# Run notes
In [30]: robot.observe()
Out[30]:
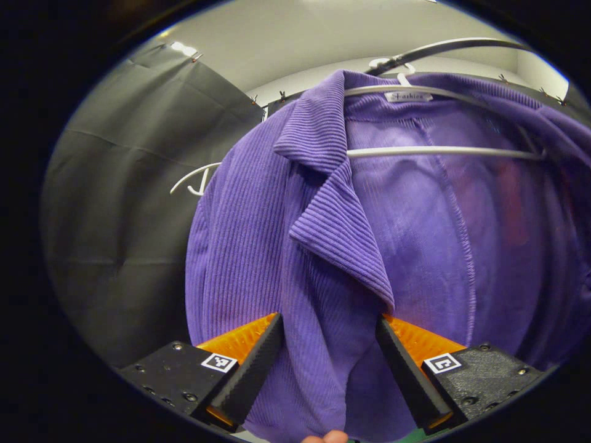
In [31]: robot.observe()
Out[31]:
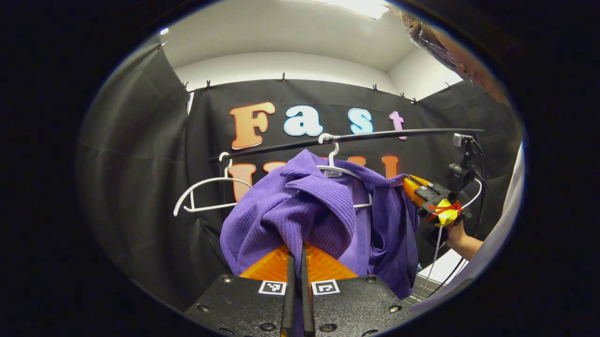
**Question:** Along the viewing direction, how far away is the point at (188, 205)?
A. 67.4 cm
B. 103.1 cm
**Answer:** A.

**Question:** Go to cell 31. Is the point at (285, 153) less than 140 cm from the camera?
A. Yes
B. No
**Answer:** A.

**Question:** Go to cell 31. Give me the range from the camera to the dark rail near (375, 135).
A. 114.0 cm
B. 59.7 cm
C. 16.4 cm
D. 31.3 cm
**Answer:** D.

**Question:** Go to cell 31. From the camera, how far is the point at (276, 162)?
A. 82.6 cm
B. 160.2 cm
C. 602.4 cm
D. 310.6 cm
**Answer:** A.

